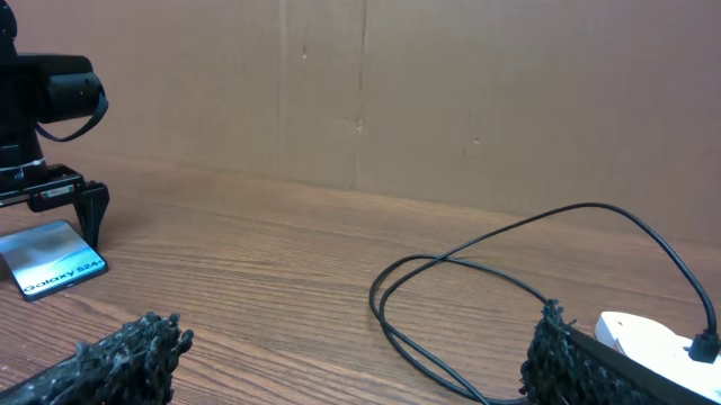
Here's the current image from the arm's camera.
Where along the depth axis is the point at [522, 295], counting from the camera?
Around 41.3 cm.
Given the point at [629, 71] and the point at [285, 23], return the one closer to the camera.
The point at [629, 71].
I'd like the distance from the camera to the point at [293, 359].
Around 31.8 cm.
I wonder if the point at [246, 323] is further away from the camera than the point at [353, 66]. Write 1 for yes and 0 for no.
0
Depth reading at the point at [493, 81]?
Around 54.0 cm.
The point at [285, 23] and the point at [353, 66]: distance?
Around 13.2 cm.
